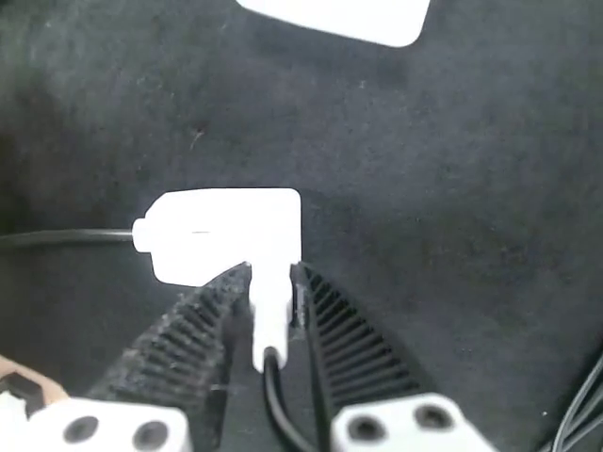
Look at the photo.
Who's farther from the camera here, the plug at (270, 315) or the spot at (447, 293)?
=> the spot at (447, 293)
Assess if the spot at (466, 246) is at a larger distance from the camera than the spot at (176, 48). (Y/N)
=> Y
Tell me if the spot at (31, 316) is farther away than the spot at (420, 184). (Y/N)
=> Y
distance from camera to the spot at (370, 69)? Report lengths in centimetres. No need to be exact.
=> ~13 cm
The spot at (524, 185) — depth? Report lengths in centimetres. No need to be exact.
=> ~14 cm
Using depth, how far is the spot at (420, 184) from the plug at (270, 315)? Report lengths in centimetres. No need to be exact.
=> ~7 cm
